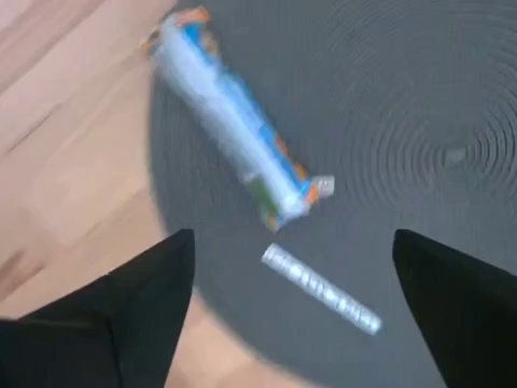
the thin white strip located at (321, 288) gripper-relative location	Right by 3 centimetres / down by 9 centimetres / forward by 10 centimetres.
